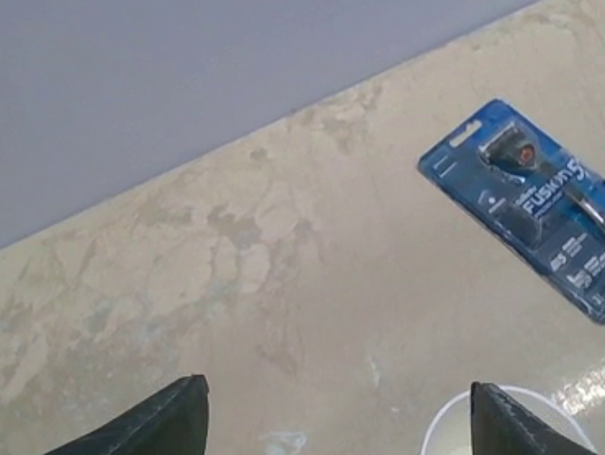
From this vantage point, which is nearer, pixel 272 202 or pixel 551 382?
pixel 551 382

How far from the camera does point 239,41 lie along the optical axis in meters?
0.482

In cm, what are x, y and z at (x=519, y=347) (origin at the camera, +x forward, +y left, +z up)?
(44.7, -15.8, -8.7)

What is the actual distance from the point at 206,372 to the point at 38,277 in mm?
157

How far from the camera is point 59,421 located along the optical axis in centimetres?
45.4

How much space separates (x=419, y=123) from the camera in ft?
1.805

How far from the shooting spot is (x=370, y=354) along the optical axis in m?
0.456

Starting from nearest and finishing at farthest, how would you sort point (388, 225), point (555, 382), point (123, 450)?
point (123, 450) < point (555, 382) < point (388, 225)

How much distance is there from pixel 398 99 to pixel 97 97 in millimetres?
247

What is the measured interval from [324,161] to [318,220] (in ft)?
0.183

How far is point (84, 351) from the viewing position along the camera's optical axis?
1.570 ft

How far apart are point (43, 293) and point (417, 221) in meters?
0.294

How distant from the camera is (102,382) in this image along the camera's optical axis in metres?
0.466

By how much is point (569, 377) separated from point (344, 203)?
0.219 meters

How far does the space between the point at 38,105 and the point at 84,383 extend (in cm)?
19.3

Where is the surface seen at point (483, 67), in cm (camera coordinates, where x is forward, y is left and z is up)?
(57.3, -16.3, 14.3)

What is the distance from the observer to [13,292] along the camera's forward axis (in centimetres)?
50.7

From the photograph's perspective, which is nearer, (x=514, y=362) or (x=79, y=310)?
(x=514, y=362)

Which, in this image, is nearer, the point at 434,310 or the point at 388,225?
the point at 434,310

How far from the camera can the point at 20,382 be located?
47.1 centimetres

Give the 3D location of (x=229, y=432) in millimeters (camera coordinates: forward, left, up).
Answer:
(438, 50, -142)

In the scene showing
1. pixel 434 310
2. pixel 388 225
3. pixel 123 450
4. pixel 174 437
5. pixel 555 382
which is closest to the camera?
pixel 123 450

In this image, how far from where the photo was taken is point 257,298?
0.486 meters
